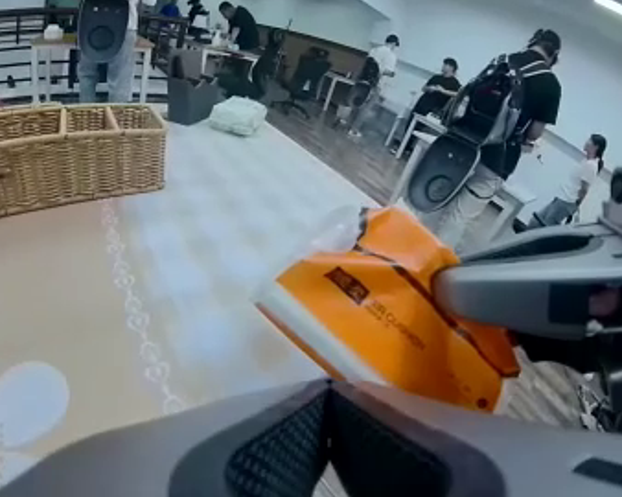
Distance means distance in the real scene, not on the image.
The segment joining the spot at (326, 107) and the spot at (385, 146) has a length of one hundred thirty-eight centimetres.
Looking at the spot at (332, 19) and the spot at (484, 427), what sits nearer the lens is the spot at (484, 427).
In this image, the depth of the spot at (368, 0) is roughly three hundred sixty-five centimetres.
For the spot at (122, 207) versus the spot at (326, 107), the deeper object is the spot at (326, 107).
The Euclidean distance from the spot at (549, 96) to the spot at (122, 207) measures one hundred fifty-seven centimetres.
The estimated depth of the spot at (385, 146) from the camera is four hundred thirty-nine centimetres.
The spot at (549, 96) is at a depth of ninety centimetres.
